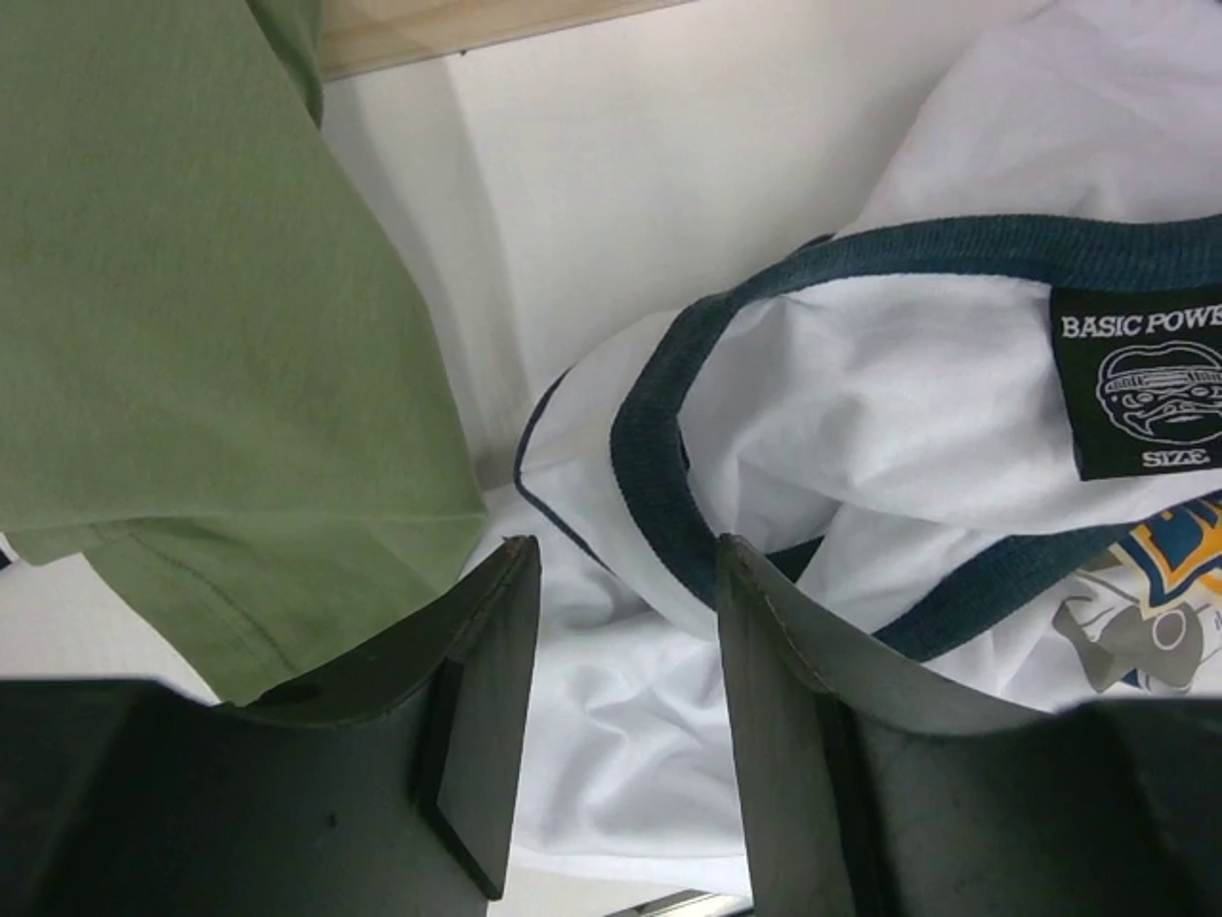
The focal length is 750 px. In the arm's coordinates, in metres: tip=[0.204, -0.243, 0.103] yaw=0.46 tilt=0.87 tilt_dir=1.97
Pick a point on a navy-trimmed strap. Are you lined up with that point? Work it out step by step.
Navy-trimmed strap: pixel (1072, 253)
Going straight down, the gripper lands at: (619, 542)
Gap right in the picture ~ 0.090 m
Gap up in the picture ~ 0.060 m
Picture right, in the arm's axes = (cos(yaw), sin(yaw)) = (cos(0.46), sin(0.46)) = (0.896, 0.444)
Picture up, in the arm's axes = (-sin(yaw), cos(yaw)) = (-0.444, 0.896)
Move = gap right * picture right + gap up * picture up = 0.090 * (0.896, 0.444) + 0.060 * (-0.444, 0.896) = (0.054, 0.094) m
Target = tip + move = (0.204, -0.243) + (0.054, 0.094) = (0.258, -0.149) m
Distance to move = sqrt(0.054**2 + 0.094**2) = 0.108 m
Lined up (within 0.02 m)? 0.108 >= 0.02, so no
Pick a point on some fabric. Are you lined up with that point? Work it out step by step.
Fabric: pixel (231, 421)
Going straight down, the gripper lands at: (619, 542)
Gap right in the picture ~ -0.093 m
Gap up in the picture ~ 0.029 m
Picture right, in the arm's axes = (cos(yaw), sin(yaw)) = (cos(0.46), sin(0.46)) = (0.896, 0.444)
Picture up, in the arm's axes = (-sin(yaw), cos(yaw)) = (-0.444, 0.896)
Move = gap right * picture right + gap up * picture up = -0.093 * (0.896, 0.444) + 0.029 * (-0.444, 0.896) = (-0.096, -0.015) m
Target = tip + move = (0.204, -0.243) + (-0.096, -0.015) = (0.108, -0.258) m
Distance to move = sqrt((-0.096)**2 + (-0.015)**2) = 0.097 m
Lined up (within 0.02 m)? 0.097 >= 0.02, so no
